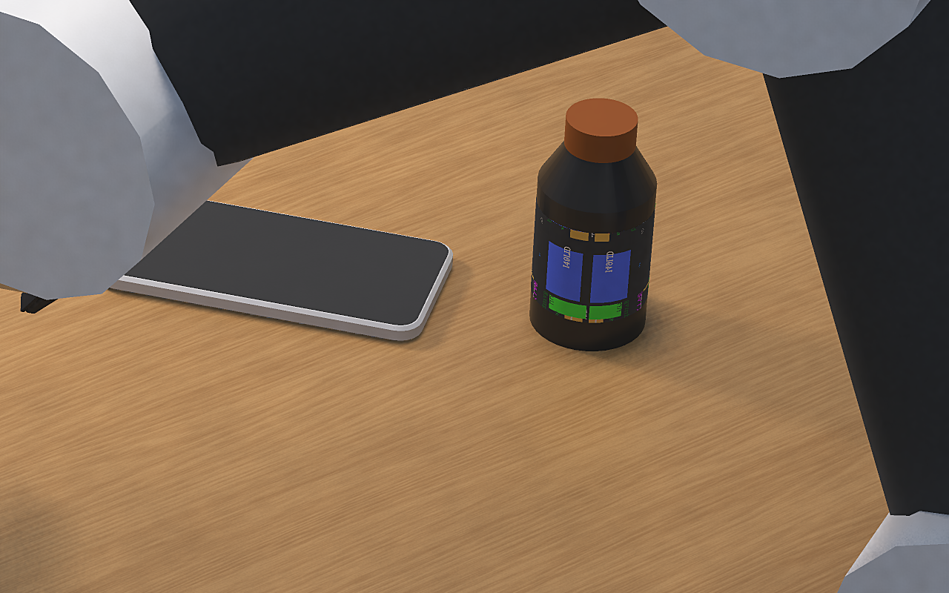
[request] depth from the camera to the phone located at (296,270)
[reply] 1.49 m
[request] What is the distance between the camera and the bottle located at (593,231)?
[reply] 1.43 m
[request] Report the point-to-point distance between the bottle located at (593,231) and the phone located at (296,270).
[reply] 0.14 m
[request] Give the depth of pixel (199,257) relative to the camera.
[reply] 1.49 m
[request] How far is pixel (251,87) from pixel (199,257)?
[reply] 0.42 m
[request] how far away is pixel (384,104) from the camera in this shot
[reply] 1.09 m
